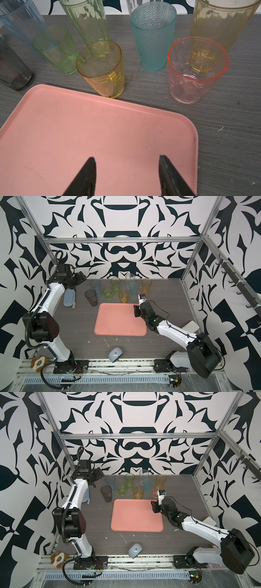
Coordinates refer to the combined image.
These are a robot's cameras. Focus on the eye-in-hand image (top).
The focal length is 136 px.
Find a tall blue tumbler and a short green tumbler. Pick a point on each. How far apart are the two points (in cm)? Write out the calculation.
Tall blue tumbler: pixel (19, 17), depth ≈ 29.9 cm
Short green tumbler: pixel (56, 49), depth ≈ 28.2 cm
Gap across the image ≈ 11.4 cm
Depth gap = 29.9 − 28.2 = 1.7 cm
Straight-line distance = √(gap across the image² + depth gap²) = √(11.4² + 1.7²) = 11.5 cm
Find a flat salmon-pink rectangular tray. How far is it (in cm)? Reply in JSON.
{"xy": [76, 141], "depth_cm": 25.9}
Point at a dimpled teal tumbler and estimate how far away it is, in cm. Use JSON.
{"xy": [153, 38], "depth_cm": 23.3}
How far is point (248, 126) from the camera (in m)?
0.23
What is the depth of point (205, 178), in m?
0.20
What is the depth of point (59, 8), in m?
0.56
